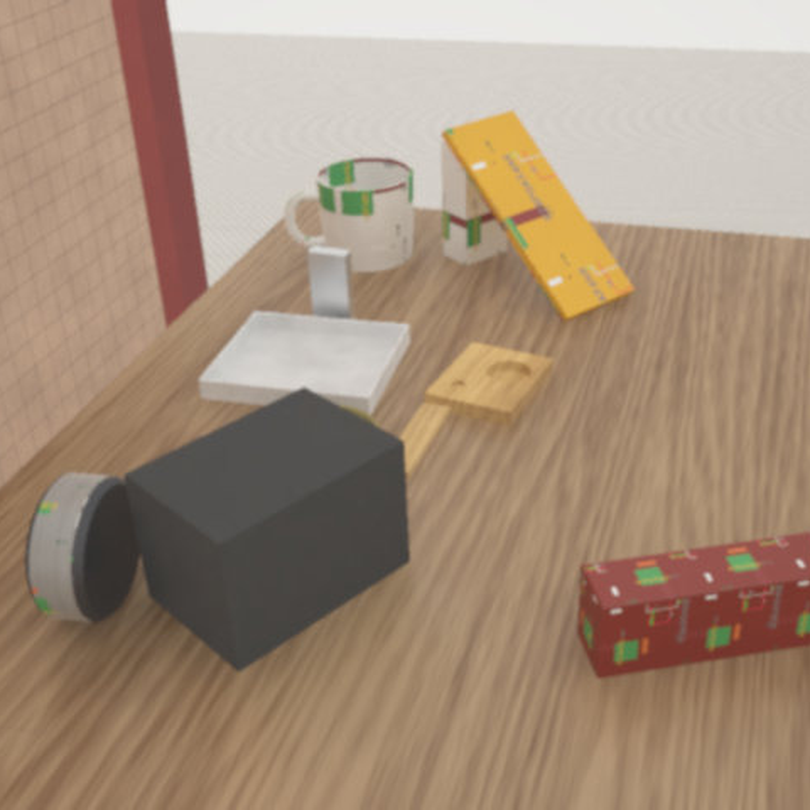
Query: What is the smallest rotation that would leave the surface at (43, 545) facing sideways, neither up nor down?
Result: 39°
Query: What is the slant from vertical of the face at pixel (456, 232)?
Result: 0°
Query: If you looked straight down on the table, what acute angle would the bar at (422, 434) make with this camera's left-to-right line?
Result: 69°
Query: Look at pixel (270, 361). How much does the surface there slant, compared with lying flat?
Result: 0°
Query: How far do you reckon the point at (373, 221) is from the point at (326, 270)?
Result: 119 mm
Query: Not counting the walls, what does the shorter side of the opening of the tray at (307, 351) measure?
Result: 116 mm
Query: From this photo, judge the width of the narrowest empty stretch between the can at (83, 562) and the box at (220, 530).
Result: 11 mm
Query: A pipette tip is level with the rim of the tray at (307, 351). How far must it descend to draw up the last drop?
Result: 15 mm
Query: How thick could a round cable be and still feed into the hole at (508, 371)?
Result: 35 mm
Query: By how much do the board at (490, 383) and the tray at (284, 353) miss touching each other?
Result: 38 mm
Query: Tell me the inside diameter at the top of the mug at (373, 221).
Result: 88 mm
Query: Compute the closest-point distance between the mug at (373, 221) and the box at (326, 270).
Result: 101 mm
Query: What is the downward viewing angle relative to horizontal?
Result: 32°
